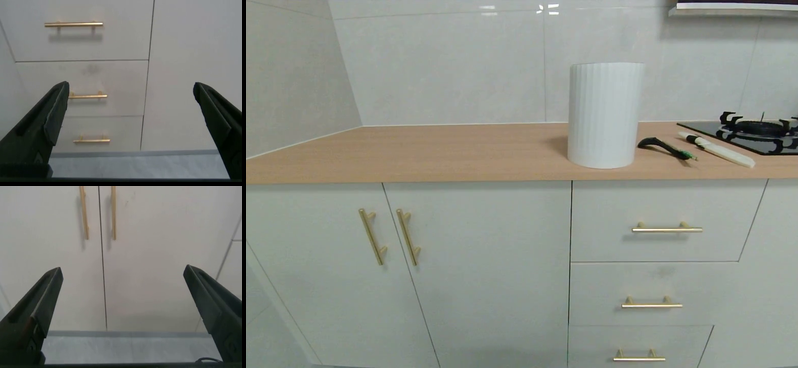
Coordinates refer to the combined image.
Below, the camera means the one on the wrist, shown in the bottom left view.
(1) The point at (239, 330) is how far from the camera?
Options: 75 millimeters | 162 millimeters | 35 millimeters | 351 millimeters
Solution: 75 millimeters
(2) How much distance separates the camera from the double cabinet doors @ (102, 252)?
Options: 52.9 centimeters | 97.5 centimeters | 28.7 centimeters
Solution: 52.9 centimeters
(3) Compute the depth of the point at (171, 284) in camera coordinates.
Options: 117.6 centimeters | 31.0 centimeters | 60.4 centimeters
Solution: 60.4 centimeters
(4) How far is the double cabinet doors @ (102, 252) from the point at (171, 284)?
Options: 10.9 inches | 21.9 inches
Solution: 10.9 inches
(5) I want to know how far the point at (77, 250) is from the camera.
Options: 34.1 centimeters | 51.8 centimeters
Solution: 51.8 centimeters
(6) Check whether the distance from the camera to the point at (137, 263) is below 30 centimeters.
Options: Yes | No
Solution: No
